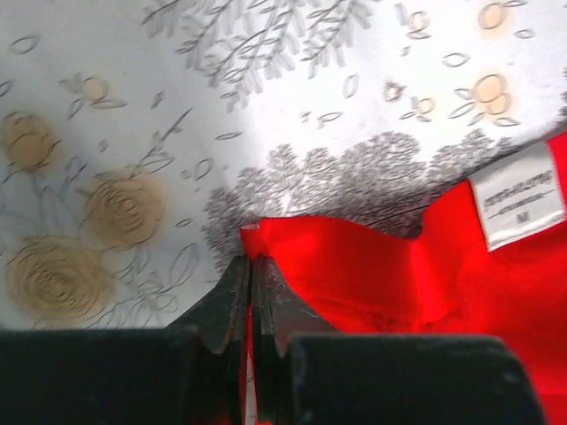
The true width of the white label is 3.2 centimetres.
